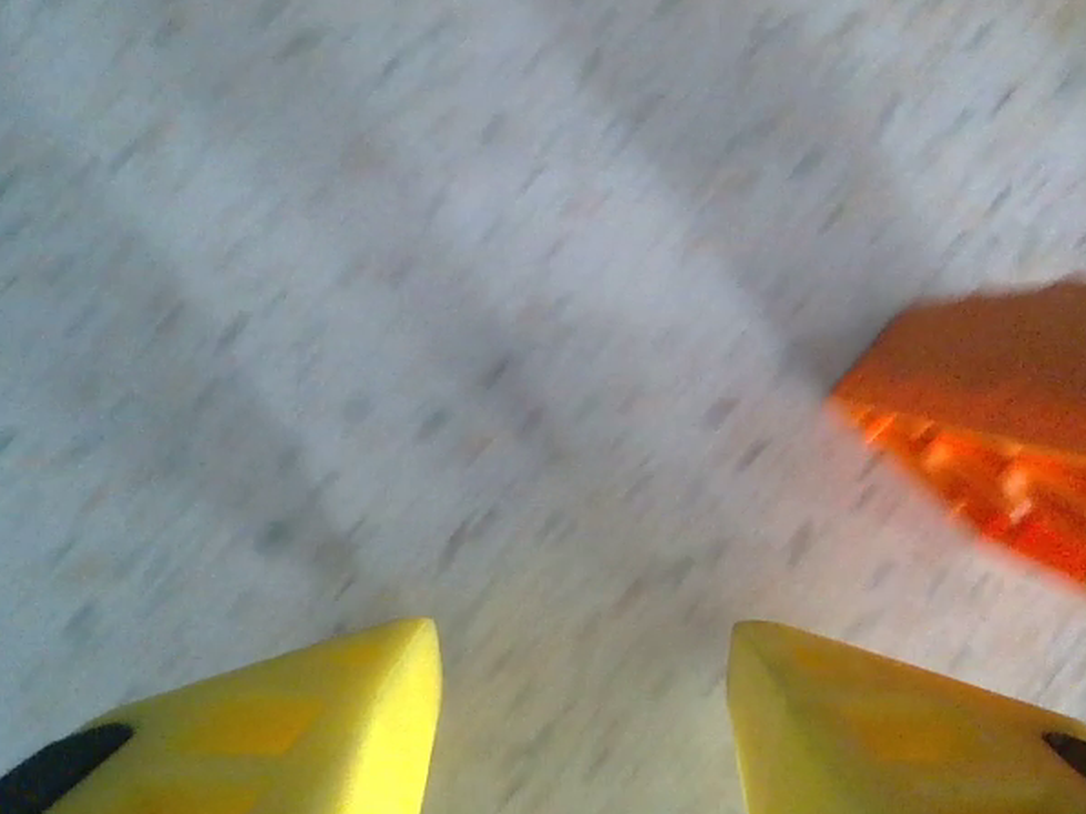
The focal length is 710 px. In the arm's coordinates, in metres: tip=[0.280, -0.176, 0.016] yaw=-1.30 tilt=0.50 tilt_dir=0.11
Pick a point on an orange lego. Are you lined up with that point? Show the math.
Orange lego: pixel (1014, 397)
Spot straight below the gripper: (580, 642)
Offset right in the picture ≈ 0.038 m
Offset up in the picture ≈ 0.034 m
Picture right, in the arm's axes = (cos(yaw), sin(yaw)) = (cos(-1.30), sin(-1.30)) = (0.267, -0.964)
Picture up, in the arm's axes = (-sin(yaw), cos(yaw)) = (0.964, 0.267)
Move = offset right × picture right + offset up × picture up = 0.038 × (0.267, -0.964) + 0.034 × (0.964, 0.267) = (0.043, -0.028) m
New position = tip + move = (0.280, -0.176) + (0.043, -0.028) = (0.323, -0.204) m
Length of the move = √(0.043² + (-0.028)²) = 0.051 m
Lined up (within 0.02 m)? 0.051 ≥ 0.02, so no
